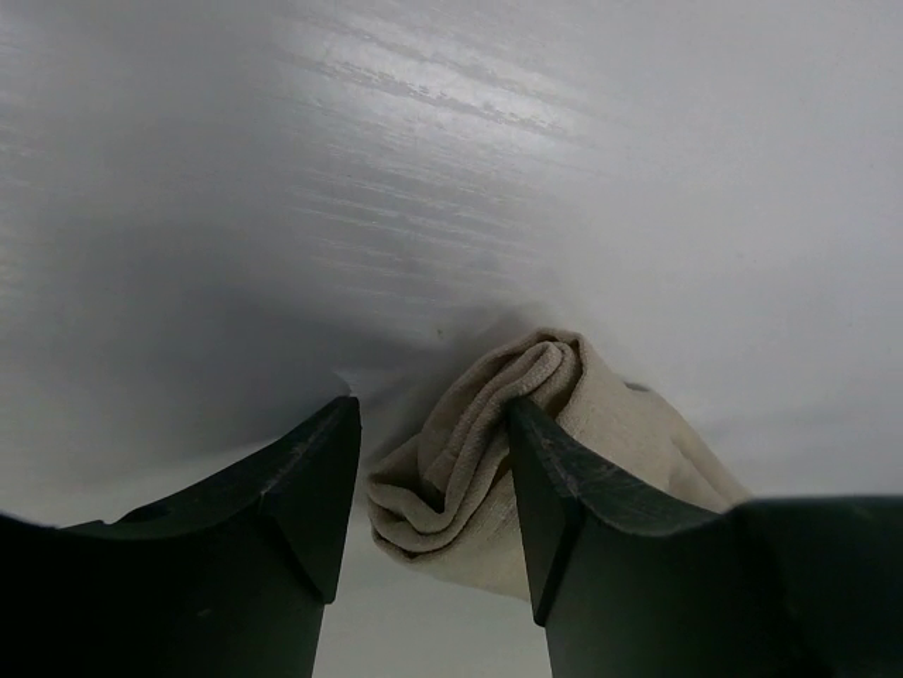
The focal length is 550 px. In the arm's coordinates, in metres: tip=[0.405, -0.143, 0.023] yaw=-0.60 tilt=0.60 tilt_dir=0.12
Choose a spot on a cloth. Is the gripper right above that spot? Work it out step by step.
Cloth: pixel (443, 507)
Where the gripper would land: (433, 407)
Offset right in the image ≈ -0.005 m
Offset up in the image ≈ -0.021 m
Image right, in the arm's axes = (cos(yaw), sin(yaw)) = (cos(-0.60), sin(-0.60)) = (0.825, -0.565)
Image up, in the arm's axes = (-sin(yaw), cos(yaw)) = (0.565, 0.825)
Move = offset right · image right + offset up · image up = -0.005 · (0.825, -0.565) + (-0.021) · (0.565, 0.825) = (-0.016, -0.015) m
Target = tip + move = (0.405, -0.143) + (-0.016, -0.015) = (0.389, -0.158) m
Distance to move = √((-0.016)² + (-0.015)²) = 0.022 m
Lined up (within 0.02 m)? 0.022 ≥ 0.02, so no
